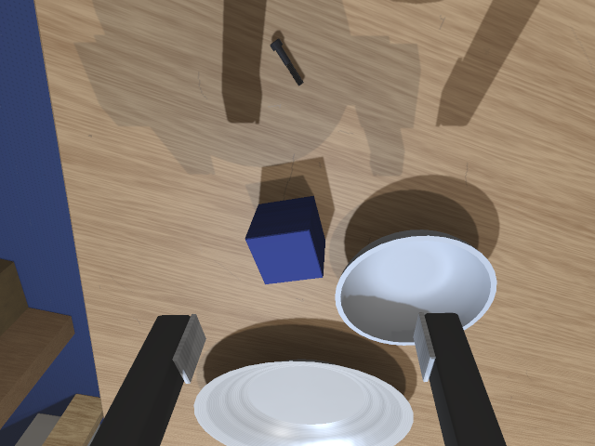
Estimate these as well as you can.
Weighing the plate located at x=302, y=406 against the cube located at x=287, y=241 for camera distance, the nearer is the cube.
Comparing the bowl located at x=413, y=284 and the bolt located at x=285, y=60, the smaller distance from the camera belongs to the bolt.
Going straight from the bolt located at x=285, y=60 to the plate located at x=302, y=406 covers 28 cm.
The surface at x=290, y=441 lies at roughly 32 cm from the camera.
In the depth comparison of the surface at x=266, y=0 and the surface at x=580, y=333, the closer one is the surface at x=266, y=0.
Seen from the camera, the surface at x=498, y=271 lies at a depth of 19 cm.
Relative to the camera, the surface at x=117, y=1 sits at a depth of 13 cm.
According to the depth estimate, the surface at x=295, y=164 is 16 cm from the camera.
